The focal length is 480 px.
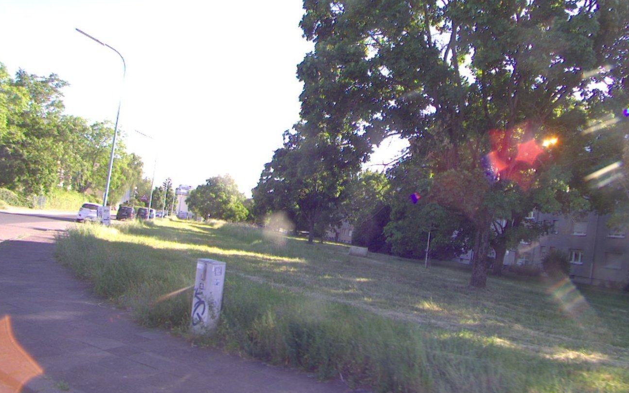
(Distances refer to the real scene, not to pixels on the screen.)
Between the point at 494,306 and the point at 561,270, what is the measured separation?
33.7 metres

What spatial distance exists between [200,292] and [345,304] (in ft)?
10.6

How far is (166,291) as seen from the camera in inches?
288

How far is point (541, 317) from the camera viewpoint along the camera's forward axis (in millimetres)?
11150

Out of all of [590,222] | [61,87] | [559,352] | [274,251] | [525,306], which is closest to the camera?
[559,352]

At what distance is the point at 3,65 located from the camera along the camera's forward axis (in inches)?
1799

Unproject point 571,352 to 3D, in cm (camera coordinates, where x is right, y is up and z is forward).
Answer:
(377, -220, 676)

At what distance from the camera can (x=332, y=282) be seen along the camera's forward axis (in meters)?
12.7

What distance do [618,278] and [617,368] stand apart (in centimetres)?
4191

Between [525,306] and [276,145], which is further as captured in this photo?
[276,145]

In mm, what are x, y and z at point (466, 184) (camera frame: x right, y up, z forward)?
(4336, 314, 13524)

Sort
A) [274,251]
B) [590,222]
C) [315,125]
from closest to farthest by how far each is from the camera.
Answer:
[315,125], [274,251], [590,222]

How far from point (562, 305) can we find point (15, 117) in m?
51.0

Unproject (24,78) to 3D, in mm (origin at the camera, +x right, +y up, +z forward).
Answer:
(-26412, 10288, 45746)

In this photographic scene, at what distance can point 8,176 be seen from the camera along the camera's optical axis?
46.8 meters

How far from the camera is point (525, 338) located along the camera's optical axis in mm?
7368

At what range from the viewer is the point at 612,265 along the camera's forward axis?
41.7 metres

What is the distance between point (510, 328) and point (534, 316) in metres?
3.48

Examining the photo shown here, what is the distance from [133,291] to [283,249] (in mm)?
16873

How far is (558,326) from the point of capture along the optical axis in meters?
9.61

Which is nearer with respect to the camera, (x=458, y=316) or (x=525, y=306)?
(x=458, y=316)

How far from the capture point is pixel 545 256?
4854cm
